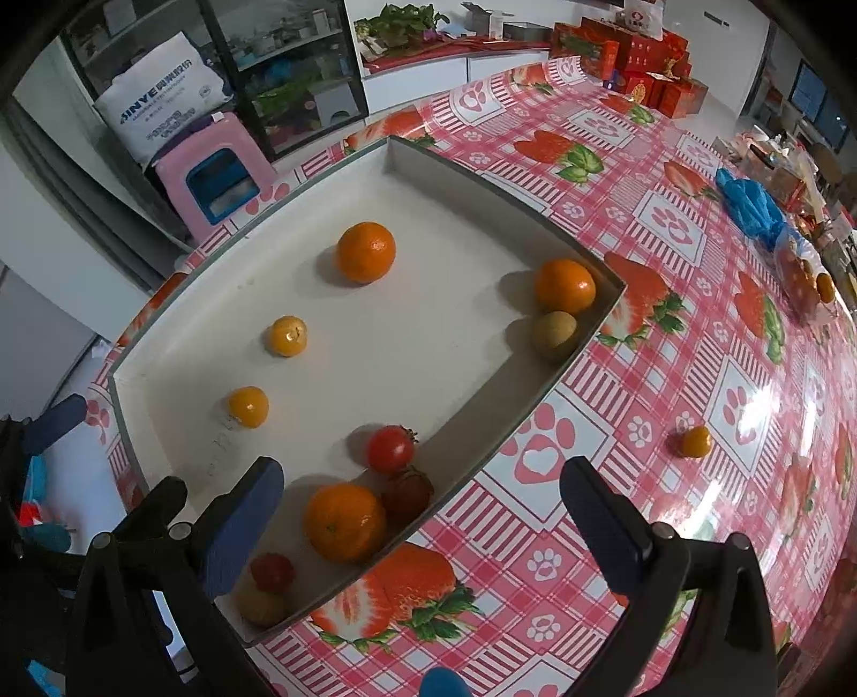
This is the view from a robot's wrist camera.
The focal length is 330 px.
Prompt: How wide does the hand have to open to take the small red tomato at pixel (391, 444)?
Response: 2.2 cm

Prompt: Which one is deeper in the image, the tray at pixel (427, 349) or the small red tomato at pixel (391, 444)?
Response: the tray

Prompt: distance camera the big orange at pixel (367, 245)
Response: 17.7 cm

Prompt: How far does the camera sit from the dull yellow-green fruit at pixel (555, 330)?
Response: 16.4 cm

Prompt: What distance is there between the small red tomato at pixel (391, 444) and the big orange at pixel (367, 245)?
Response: 10.9 cm

